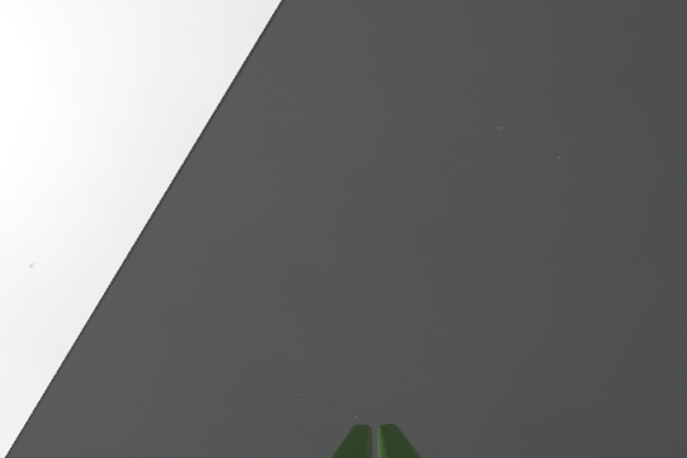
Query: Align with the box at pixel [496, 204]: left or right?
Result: My answer: right.
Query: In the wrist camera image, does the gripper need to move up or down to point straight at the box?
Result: Up, in the camera frame.
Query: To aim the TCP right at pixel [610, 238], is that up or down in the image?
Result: That's a move up.
